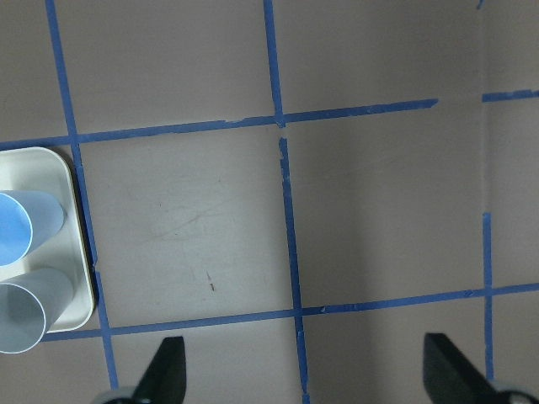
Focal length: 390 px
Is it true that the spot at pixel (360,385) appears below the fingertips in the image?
Yes.
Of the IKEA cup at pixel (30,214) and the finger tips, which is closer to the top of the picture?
The IKEA cup at pixel (30,214) is closer to the top edge than the finger tips.
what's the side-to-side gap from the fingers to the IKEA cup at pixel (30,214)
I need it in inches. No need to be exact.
10 in to the left.
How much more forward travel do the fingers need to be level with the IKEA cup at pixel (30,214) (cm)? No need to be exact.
23 cm or so.
